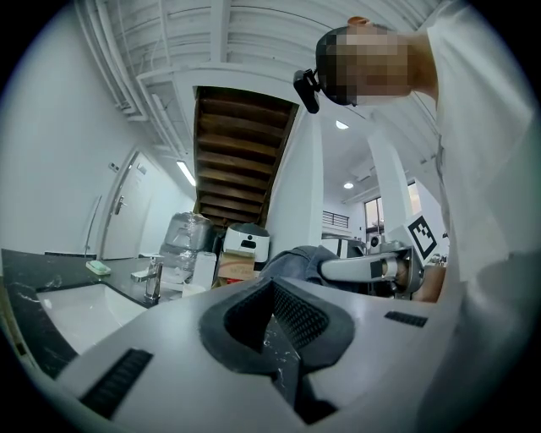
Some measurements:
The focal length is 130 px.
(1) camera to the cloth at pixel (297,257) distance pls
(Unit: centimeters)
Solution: about 17.2 centimeters
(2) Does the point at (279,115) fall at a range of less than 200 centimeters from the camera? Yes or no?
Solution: yes
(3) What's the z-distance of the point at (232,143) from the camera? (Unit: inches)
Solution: about 62.7 inches
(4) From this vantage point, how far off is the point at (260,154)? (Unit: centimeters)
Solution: about 171.7 centimeters
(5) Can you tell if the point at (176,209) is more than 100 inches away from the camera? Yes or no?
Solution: yes
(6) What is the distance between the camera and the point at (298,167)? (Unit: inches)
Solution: about 50.4 inches
